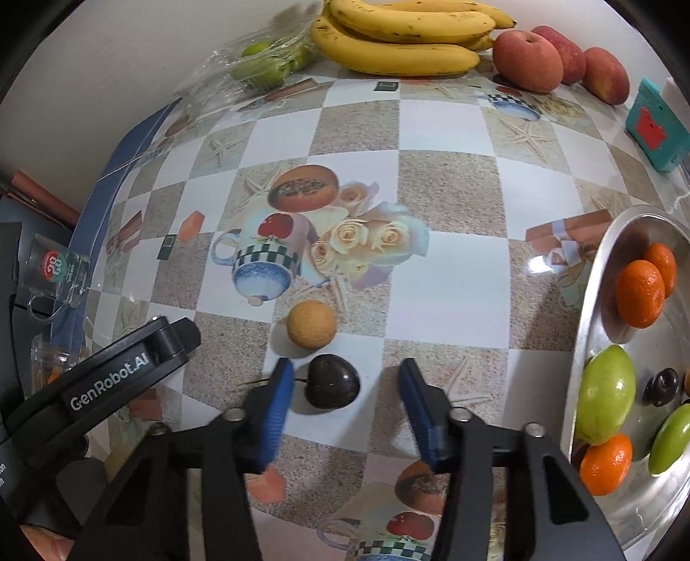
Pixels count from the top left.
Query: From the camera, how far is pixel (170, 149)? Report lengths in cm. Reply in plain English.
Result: The camera sees pixel (170, 149) at a depth of 23.9 centimeters.
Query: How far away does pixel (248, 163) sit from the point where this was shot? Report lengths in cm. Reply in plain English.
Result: The range from the camera to pixel (248, 163) is 18.8 centimeters.
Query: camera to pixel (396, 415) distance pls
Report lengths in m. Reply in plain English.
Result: Pixel (396, 415) is at a depth of 0.120 meters.
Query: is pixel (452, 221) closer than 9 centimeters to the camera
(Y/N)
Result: N
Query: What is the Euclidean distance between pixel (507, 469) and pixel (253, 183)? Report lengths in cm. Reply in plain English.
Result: The straight-line distance between pixel (507, 469) and pixel (253, 183) is 22.4 centimeters.
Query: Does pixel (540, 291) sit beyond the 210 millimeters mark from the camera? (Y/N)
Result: N
